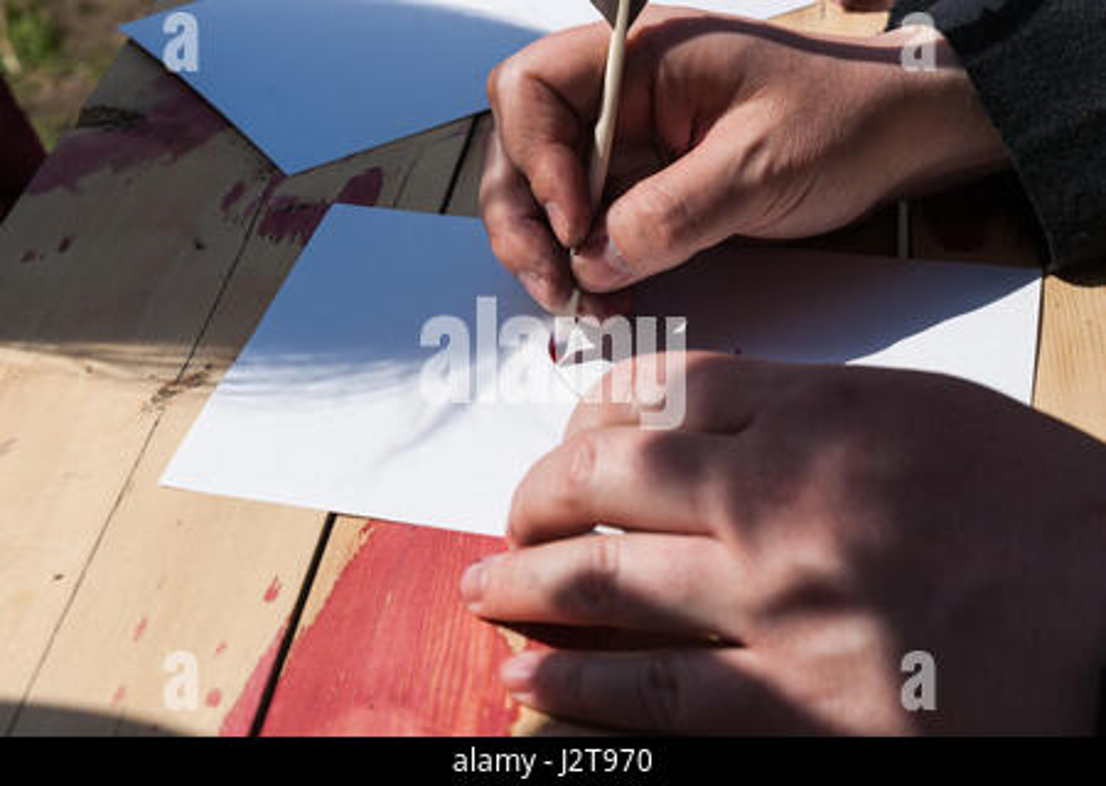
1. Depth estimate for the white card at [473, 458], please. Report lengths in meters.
0.402
